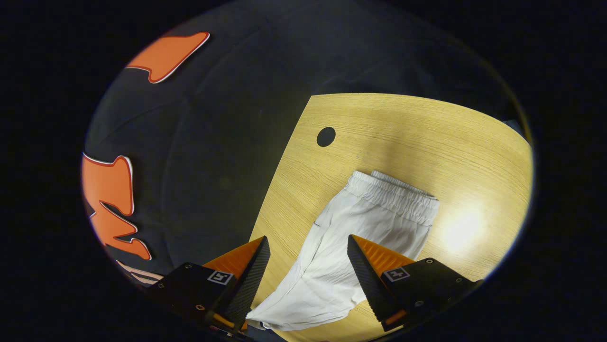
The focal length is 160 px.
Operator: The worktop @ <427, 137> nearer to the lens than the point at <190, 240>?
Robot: yes
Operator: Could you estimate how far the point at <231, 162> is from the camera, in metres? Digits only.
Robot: 0.358
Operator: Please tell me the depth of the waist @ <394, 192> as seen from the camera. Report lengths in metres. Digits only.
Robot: 0.198
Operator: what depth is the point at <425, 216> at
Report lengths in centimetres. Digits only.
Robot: 15.4
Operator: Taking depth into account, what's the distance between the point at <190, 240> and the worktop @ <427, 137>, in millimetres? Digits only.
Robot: 655
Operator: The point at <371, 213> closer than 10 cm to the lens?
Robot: no
